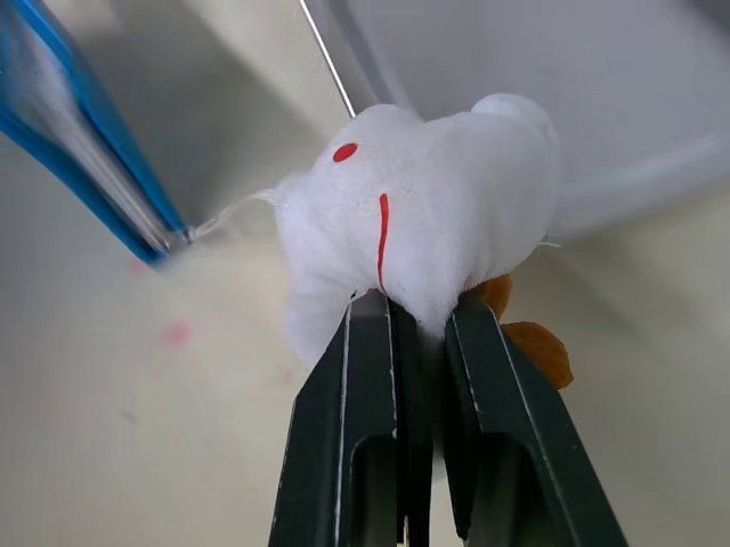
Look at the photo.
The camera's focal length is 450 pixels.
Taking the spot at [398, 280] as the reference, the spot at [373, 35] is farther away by 0.13 m.
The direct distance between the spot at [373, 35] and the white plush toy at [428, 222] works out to 0.17 m.
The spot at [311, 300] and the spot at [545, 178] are 0.06 m apart.
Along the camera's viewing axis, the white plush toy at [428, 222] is 0.08 m out.
